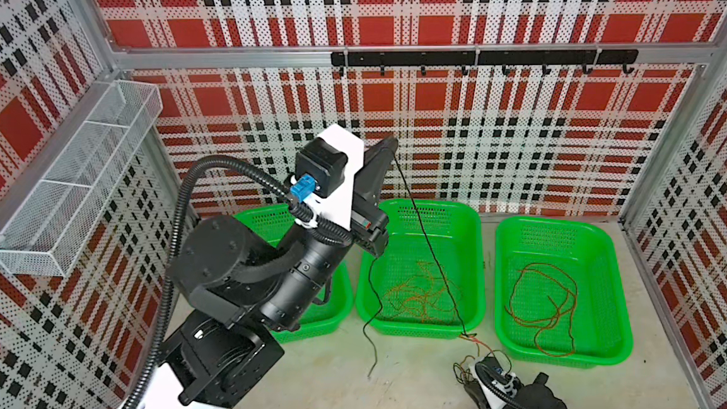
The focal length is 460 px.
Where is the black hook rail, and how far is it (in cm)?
(383, 60), 89.7 cm
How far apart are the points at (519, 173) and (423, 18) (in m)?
0.480
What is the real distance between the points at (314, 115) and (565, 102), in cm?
56.0
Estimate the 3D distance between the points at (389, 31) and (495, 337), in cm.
63.0
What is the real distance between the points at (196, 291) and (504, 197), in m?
1.056
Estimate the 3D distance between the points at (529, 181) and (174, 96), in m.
0.869
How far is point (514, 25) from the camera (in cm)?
88.6
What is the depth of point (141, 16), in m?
0.867
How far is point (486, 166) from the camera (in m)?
1.174
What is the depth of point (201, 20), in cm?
87.2
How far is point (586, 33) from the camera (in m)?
0.899
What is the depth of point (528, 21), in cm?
87.7
